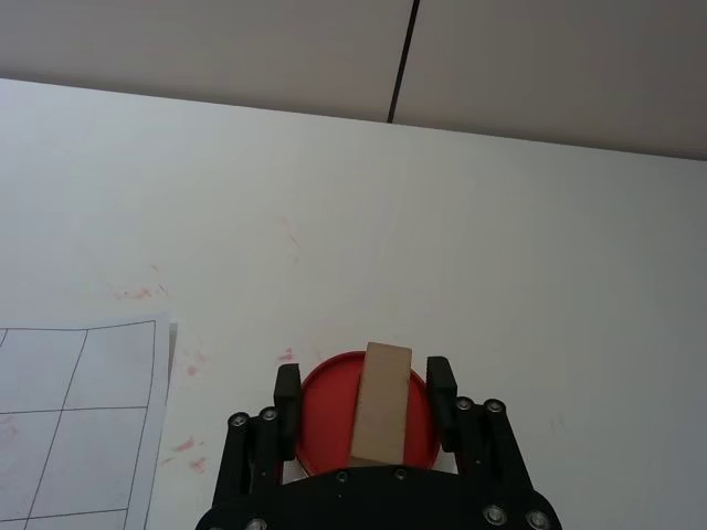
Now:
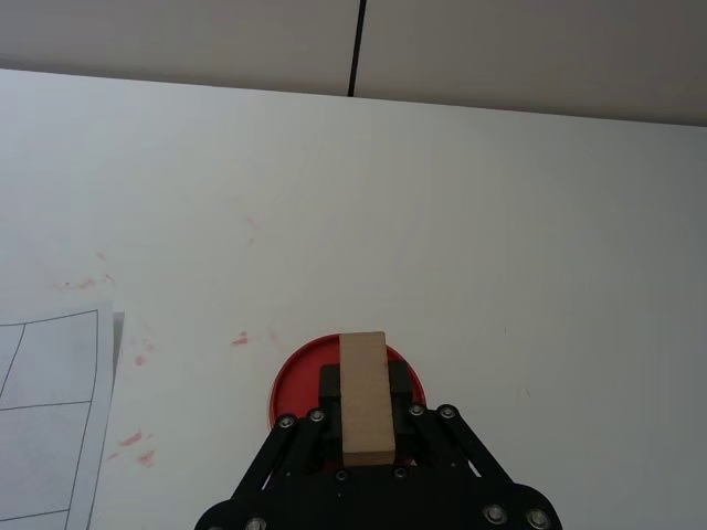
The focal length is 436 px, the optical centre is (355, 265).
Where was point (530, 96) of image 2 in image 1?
[564, 127]
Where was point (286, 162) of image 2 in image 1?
[329, 185]
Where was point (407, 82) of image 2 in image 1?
[444, 110]
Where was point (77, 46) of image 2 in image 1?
[137, 68]
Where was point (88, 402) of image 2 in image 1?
[145, 408]
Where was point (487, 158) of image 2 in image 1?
[522, 187]
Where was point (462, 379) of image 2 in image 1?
hidden
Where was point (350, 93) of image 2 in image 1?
[390, 118]
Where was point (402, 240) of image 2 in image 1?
[440, 265]
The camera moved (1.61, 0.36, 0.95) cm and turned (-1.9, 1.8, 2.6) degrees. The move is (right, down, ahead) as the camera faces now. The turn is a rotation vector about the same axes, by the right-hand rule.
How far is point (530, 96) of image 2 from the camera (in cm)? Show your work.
In image 1: (564, 127)
Lens distortion: small
With the camera's turn undone = (564, 127) rotated by (1.9, -1.8, -2.6) degrees = (543, 104)
Parallax in x = 543 − 530 = 13 px
Pixels from centre = 543 − 355 = 188 px
Depth = (focal length × move right − pixels from centre × move ahead) ÷ parallax = (436 × 1.61 − 188 × 0.95) ÷ 13 = (701.96 − 178.6) ÷ 13 = 523.36 ÷ 13 = 40.3 cm
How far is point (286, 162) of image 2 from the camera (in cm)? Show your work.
In image 1: (329, 185)
Lens distortion: small
With the camera's turn undone = (329, 185) rotated by (1.9, -1.8, -2.6) degrees = (311, 171)
Parallax in x = 311 − 286 = 25 px
Pixels from centre = 311 − 355 = -44 px
Depth = (focal length × move right − pixels from centre × move ahead) ÷ parallax = (436 × 1.61 − (-44) × 0.95) ÷ 25 = (701.96 − (-41.8)) ÷ 25 = 743.76 ÷ 25 = 29.8 cm
